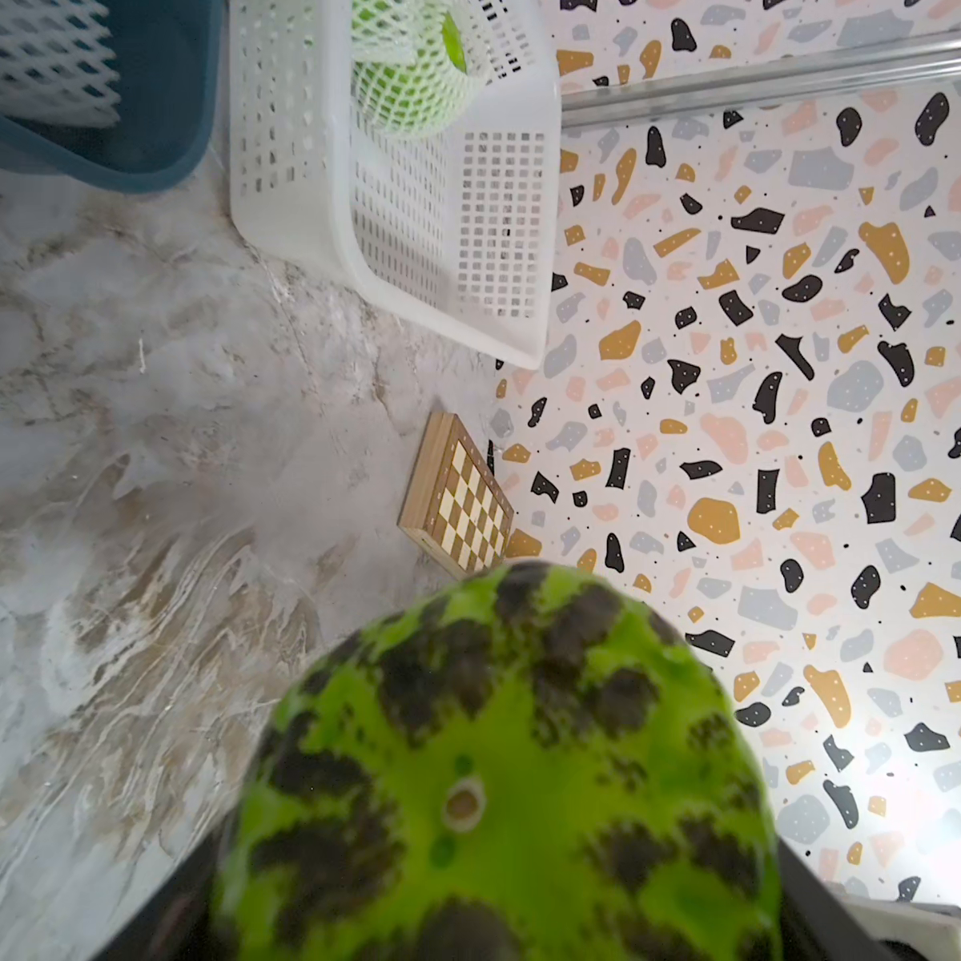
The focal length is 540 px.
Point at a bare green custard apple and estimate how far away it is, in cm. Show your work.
Location: (492, 712)
Endpoints: (253, 761), (753, 761)
Size in pixels = 753 - 253 = 500 px
Physical size ≈ 6.1 cm
Distance = focal length * physical size / size in pixels = 540 * 6.1 / 500 = 6.6 cm
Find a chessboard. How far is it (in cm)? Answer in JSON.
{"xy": [455, 518], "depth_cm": 56.3}
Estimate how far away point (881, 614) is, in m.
0.637
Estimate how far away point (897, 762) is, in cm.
63.2
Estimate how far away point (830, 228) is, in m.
0.638
